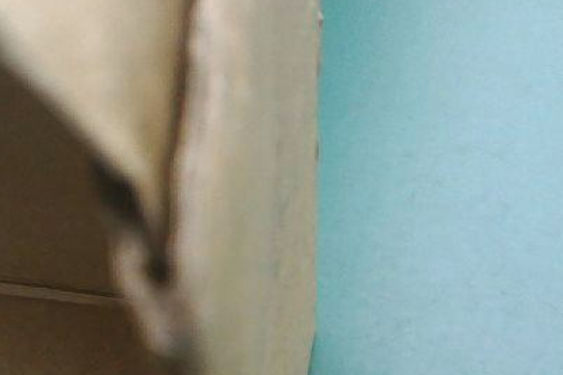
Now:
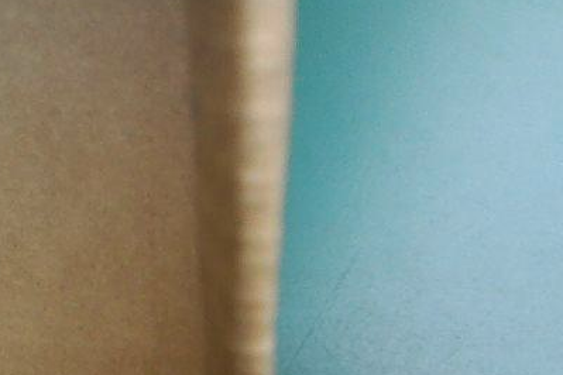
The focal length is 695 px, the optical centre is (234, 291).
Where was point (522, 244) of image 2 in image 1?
out of view
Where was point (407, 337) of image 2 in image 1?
out of view
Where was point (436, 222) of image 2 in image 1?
[415, 196]
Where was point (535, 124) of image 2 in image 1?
out of view
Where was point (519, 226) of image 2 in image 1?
out of view
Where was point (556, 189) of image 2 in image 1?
out of view
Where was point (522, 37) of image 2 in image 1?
out of view
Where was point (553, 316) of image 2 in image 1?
out of view
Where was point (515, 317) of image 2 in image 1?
out of view
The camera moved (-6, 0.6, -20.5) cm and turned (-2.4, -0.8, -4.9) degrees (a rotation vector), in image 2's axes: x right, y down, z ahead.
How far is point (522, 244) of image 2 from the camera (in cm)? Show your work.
Match in image 1: out of view, so can't triangulate
Estimated depth ≈ 43.9 cm
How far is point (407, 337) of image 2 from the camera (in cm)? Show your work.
Match in image 1: out of view, so can't triangulate
Estimated depth ≈ 43.0 cm
